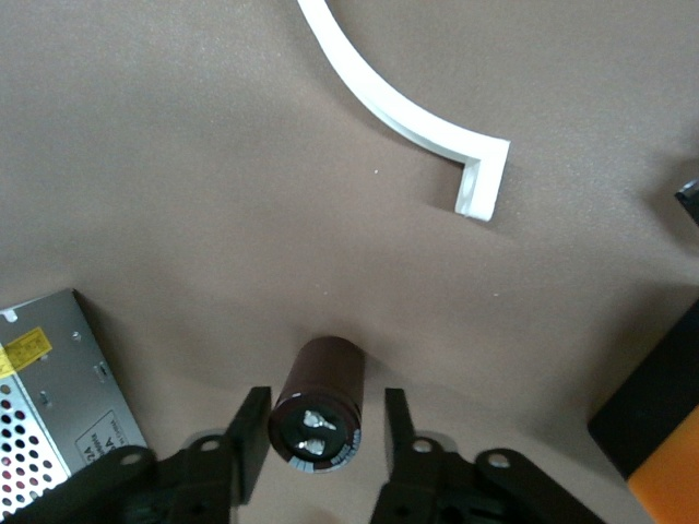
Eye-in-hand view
Between the capacitor and the metal box, which is at greater depth? -> metal box
Does a 0.01 m opening suffice to grasp the capacitor across its width? Answer yes or no. -> No
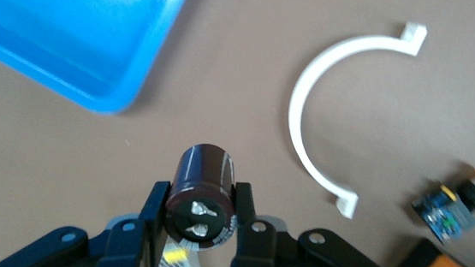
Between the white curved clip and the capacitor, which is at greater depth? -> white curved clip
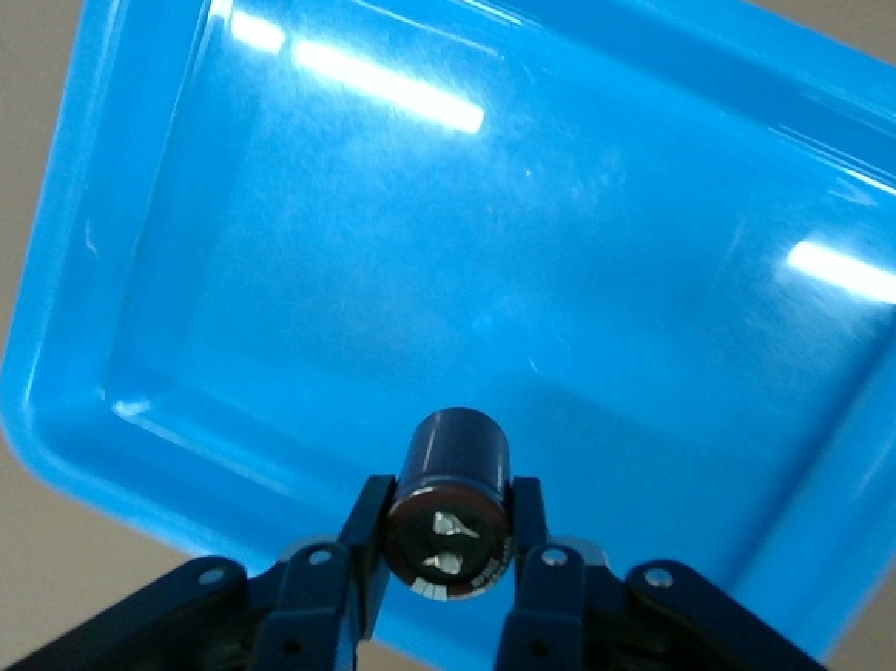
Between the capacitor and the blue tray, which is at greater depth? -> blue tray
